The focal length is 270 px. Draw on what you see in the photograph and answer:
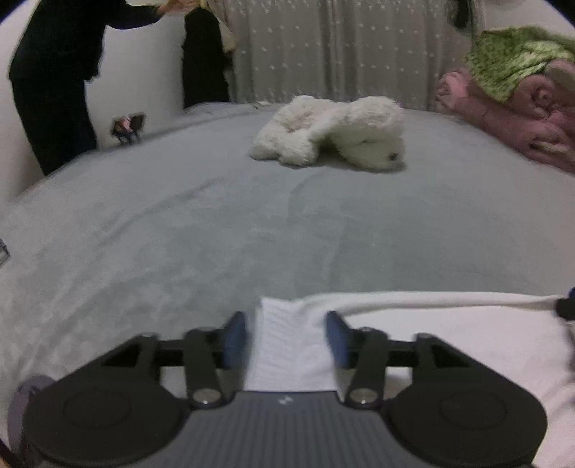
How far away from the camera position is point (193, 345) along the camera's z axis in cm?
8.7

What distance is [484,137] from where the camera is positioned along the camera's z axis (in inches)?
26.26

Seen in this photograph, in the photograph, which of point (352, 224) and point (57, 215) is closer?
point (352, 224)

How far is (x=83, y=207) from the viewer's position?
36.7cm

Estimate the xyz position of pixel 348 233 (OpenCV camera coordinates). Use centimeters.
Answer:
(5.9, -1.9, 24.8)

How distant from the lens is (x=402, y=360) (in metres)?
0.09

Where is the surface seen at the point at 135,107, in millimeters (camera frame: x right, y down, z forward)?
(-1052, -1027, 1467)

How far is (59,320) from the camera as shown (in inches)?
6.71

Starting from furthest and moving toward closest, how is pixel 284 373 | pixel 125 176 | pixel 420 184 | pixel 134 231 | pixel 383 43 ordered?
1. pixel 383 43
2. pixel 125 176
3. pixel 420 184
4. pixel 134 231
5. pixel 284 373

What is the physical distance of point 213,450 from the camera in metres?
0.04

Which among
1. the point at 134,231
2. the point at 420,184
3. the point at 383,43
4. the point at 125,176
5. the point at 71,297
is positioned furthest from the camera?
the point at 383,43

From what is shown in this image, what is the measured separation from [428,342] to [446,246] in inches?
6.93

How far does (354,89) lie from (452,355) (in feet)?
7.55

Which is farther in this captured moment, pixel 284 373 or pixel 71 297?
pixel 71 297

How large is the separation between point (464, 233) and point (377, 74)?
214.5 cm

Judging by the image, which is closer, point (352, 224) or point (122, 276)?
point (122, 276)

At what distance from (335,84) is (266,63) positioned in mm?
613

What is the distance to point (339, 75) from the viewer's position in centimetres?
179.2

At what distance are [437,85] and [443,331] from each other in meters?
2.29

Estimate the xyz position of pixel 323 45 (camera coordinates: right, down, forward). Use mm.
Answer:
(311, -1685, 1677)

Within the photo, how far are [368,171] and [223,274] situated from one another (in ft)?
0.92

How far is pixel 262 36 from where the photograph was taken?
172.1 centimetres

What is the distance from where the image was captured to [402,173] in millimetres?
375
